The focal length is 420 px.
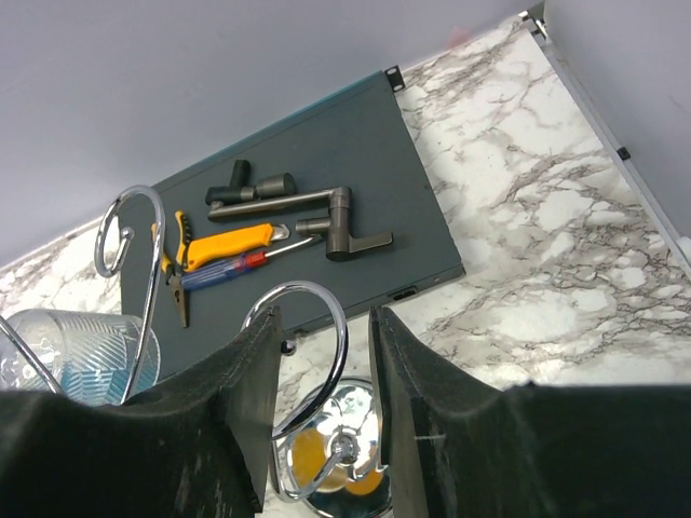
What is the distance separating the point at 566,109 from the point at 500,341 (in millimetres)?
284

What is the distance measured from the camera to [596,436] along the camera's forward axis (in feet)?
0.102

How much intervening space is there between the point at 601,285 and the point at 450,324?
0.154 metres

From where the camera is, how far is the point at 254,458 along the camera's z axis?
3.74 inches

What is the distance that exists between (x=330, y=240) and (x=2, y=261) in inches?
26.88

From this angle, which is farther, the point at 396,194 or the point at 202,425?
the point at 396,194

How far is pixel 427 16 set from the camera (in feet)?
1.737

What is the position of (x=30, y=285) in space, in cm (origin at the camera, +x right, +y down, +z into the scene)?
(-55.4, 4.1, 72.8)

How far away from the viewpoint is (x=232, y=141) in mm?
633

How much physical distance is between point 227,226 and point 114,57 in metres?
0.229

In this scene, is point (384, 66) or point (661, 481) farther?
point (384, 66)

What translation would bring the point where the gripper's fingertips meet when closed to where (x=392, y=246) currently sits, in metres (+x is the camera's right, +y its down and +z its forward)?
(0.053, -0.036, 0.314)

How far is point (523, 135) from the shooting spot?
500 millimetres

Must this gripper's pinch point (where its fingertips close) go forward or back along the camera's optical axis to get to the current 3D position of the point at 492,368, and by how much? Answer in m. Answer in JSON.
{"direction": "forward", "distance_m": 0.281}

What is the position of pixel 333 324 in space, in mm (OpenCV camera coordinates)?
(-19, 74, 507)

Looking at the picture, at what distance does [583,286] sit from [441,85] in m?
0.316

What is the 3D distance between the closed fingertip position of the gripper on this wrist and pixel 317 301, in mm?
326

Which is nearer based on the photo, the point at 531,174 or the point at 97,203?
the point at 531,174

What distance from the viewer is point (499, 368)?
428mm

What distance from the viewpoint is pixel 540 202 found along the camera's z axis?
1.532 ft

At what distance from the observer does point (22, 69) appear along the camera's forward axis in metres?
0.468

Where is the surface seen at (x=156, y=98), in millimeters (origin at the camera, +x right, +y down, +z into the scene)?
(-248, -210, 539)

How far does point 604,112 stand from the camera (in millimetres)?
486

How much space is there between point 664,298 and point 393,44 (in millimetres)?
431

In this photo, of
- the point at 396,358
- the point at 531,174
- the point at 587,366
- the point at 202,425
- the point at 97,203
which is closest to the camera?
the point at 202,425

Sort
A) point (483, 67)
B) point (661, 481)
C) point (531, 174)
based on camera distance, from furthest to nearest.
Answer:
point (483, 67) > point (531, 174) > point (661, 481)

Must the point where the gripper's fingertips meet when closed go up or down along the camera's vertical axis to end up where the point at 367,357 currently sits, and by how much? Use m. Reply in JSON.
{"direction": "down", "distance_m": 0.089}
